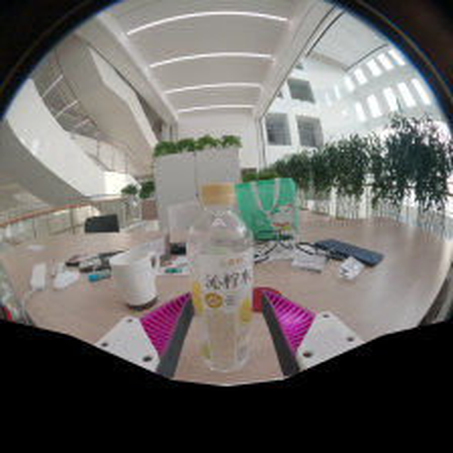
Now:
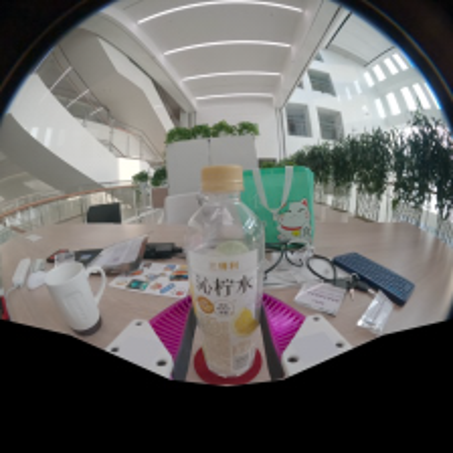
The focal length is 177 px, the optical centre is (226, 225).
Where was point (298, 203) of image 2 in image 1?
[285, 205]
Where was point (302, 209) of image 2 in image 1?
[288, 209]
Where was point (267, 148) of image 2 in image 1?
[248, 158]
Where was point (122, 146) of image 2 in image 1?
[107, 160]
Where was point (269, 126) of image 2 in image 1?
[250, 136]
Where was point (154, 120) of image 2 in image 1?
[138, 133]
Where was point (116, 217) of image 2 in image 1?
[114, 227]
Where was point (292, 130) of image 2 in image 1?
[271, 139]
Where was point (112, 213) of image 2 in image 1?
[110, 223]
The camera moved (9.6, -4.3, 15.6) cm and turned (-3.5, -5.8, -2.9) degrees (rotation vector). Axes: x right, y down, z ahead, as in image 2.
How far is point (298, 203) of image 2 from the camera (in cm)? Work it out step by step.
In image 1: (285, 205)
Lens distortion: too large to triangulate
Depth by eye ~ 49.9 cm
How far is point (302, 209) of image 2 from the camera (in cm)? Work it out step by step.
In image 1: (288, 209)
Lens distortion: too large to triangulate
Depth by eye ~ 49.8 cm
